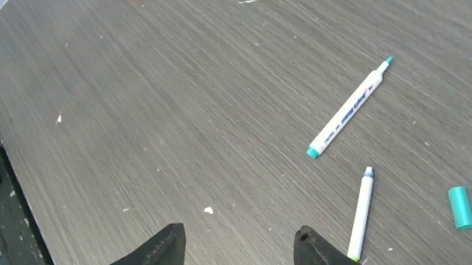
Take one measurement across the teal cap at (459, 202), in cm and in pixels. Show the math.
True size ≈ 3.1 cm
Opposite edges: (456, 187), (465, 228)
Size in the image = sqrt((465 - 456)^2 + (228 - 187)^2) = 42 px
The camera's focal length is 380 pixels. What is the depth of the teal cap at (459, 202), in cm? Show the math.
Depth = focal length * true size / size in the image = 380 * 3.1 / 42 = 28.0 cm
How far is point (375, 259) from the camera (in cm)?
30.2
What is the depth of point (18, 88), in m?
0.574
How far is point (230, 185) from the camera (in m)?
0.375
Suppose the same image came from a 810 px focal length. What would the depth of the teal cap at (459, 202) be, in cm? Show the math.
Depth = focal length * true size / size in the image = 810 * 3.1 / 42 = 59.8 cm
